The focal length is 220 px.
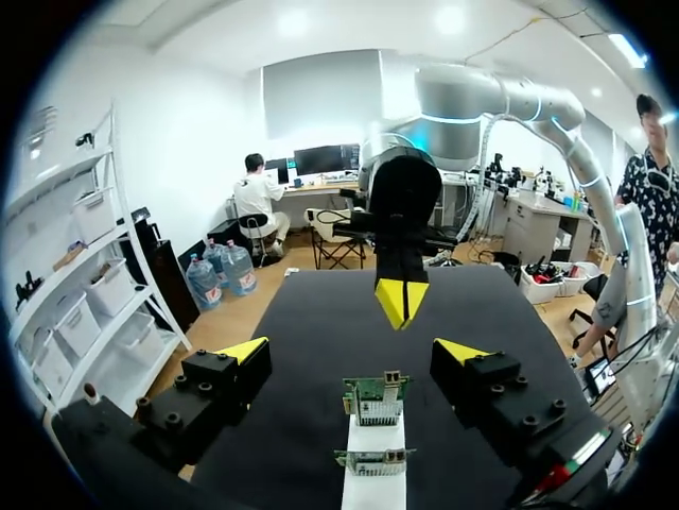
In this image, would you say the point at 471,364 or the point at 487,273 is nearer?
the point at 471,364

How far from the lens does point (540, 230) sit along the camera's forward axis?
4.467ft

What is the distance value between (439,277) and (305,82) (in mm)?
3025

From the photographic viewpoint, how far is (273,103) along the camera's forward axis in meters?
2.406

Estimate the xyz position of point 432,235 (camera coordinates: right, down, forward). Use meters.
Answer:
(0.090, -0.027, 0.230)

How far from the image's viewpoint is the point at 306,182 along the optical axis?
8.528ft

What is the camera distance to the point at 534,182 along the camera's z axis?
2.011 m

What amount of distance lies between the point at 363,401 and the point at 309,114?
3101 millimetres

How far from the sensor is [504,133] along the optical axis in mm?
2112

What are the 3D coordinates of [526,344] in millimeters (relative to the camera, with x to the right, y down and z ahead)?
(376, 180, 338)

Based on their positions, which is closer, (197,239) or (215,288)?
(215,288)

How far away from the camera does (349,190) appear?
0.275m

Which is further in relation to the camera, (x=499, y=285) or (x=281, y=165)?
(x=281, y=165)

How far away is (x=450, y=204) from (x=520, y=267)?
1.309m

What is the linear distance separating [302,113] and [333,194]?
1261mm

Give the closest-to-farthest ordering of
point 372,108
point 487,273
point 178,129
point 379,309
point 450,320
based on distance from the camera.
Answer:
point 450,320, point 379,309, point 487,273, point 178,129, point 372,108

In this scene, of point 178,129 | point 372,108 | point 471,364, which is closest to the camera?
point 471,364

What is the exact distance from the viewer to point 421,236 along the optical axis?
218 millimetres

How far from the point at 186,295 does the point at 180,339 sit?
40.6 cm

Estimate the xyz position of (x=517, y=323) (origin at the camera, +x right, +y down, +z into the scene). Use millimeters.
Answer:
(389, 148, 396)

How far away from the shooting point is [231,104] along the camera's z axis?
2161 mm

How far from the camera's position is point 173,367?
106.5cm

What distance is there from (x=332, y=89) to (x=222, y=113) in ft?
4.771
